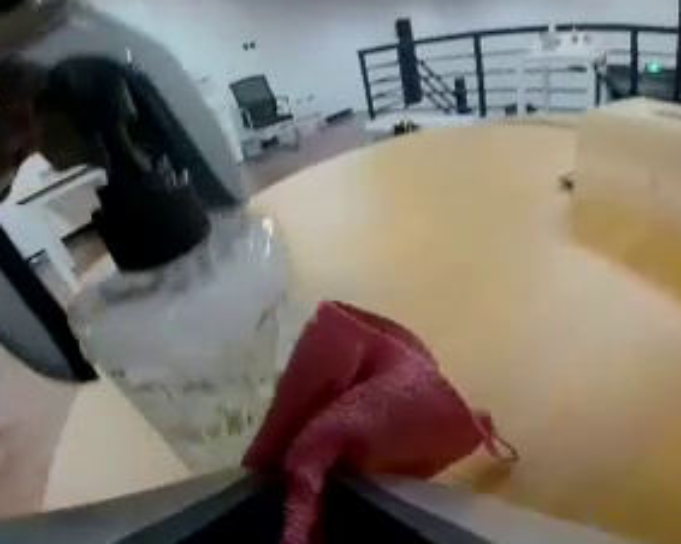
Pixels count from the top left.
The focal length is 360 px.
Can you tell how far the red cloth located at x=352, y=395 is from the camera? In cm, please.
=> Approximately 11 centimeters.
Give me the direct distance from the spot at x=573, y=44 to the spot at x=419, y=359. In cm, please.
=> Approximately 299 centimeters.
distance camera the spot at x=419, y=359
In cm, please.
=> Approximately 12 centimeters.
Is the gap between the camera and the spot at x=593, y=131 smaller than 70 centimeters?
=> Yes.
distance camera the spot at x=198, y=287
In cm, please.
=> Approximately 10 centimeters.
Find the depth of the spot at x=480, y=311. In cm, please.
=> Approximately 25 centimeters.
